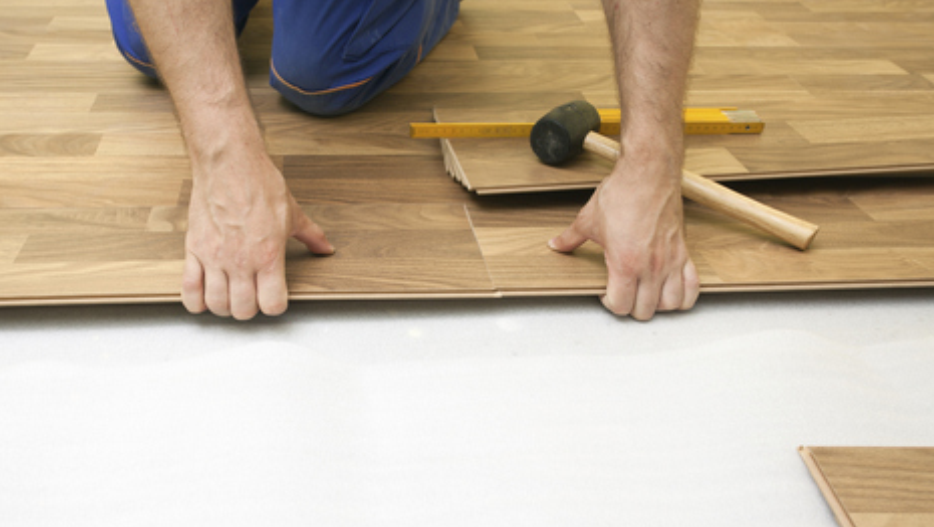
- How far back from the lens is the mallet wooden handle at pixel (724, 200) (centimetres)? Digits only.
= 79.0
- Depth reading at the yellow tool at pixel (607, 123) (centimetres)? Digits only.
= 89.7
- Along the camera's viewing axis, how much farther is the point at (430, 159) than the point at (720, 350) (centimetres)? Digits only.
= 19.0
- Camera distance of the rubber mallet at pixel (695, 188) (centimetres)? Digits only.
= 79.5
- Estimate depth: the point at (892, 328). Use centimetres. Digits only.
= 75.8
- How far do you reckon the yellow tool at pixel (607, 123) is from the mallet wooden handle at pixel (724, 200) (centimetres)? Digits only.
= 16.0
